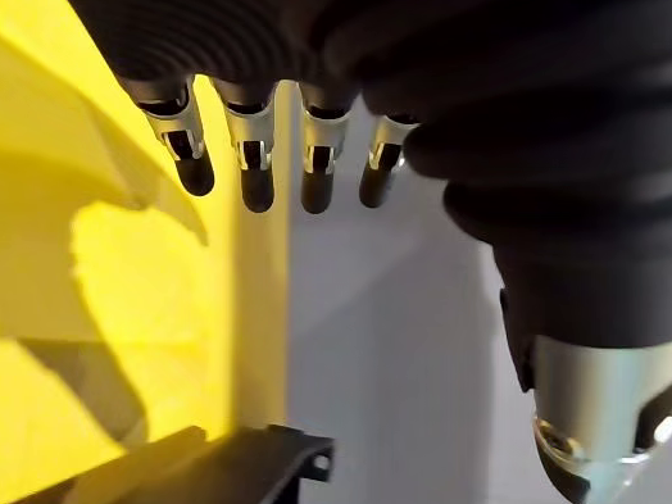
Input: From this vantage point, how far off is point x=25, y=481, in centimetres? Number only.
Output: 8.8
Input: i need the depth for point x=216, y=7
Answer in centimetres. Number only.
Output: 6.6
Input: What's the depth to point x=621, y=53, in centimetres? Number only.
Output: 4.2
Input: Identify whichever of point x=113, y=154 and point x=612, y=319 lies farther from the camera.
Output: point x=113, y=154
